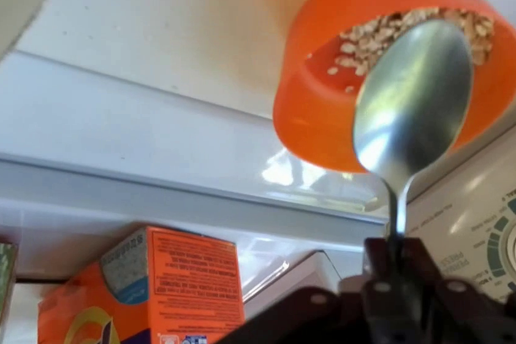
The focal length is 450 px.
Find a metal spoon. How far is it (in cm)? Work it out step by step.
Location: (414, 96)
Edge pixels: (355, 110), (444, 152)
Apparent span = sqrt((444 - 355)^2 + (152 - 110)^2) = 98 px
Physical span ≈ 3.2 cm
Distance = focal length * physical span / apparent span = 450 * 3.2 / 98 = 14.7 cm
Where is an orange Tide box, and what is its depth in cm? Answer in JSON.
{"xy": [147, 306], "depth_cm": 35.0}
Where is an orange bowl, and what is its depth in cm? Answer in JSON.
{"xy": [314, 102], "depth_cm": 25.8}
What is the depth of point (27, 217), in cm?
35.3
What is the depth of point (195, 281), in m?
0.390
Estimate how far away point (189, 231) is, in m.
0.409
